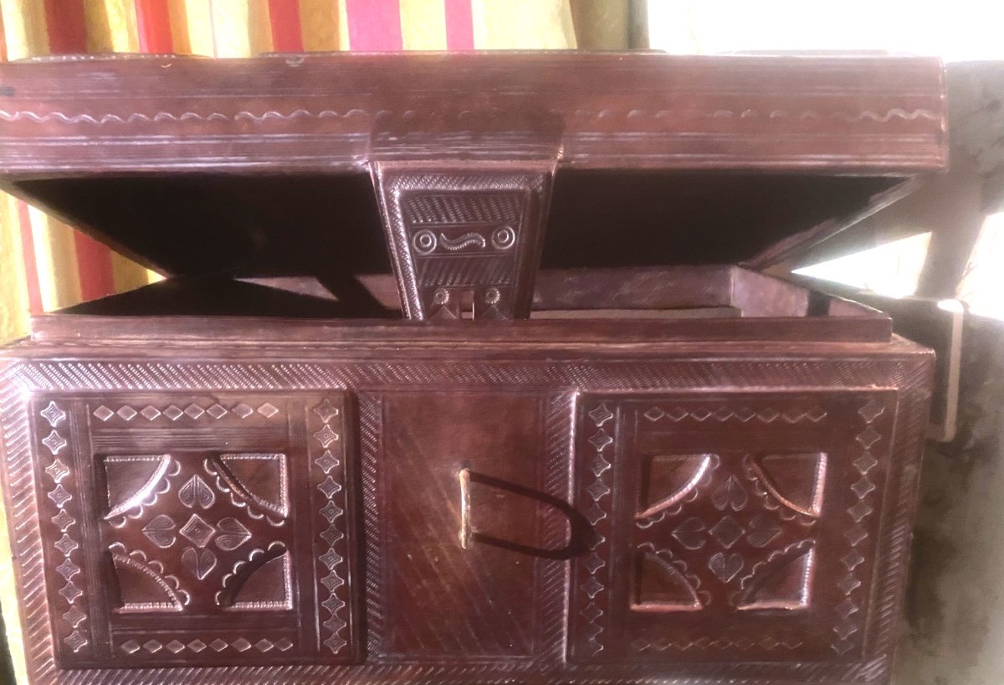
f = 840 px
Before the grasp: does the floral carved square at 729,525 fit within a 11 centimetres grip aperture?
no
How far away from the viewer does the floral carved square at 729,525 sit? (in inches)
approx. 22 inches
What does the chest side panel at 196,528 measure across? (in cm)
approx. 21 centimetres
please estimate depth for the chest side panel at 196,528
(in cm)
approx. 55 centimetres
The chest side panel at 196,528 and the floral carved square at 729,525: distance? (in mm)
approx. 354 millimetres
